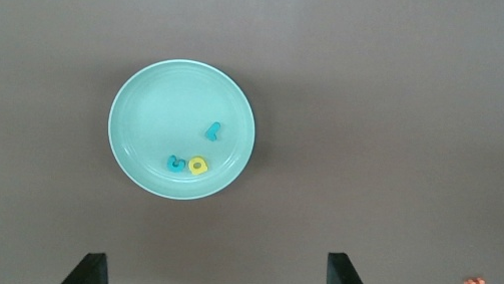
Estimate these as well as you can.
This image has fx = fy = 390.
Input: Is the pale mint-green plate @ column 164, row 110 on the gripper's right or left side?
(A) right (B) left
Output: B
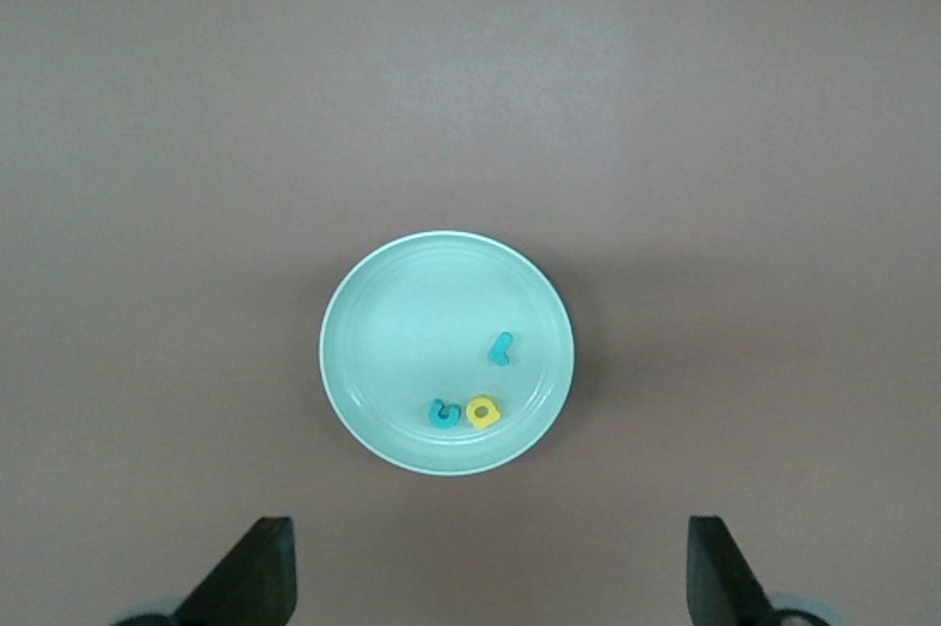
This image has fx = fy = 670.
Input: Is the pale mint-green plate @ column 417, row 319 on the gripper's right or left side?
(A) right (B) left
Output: B
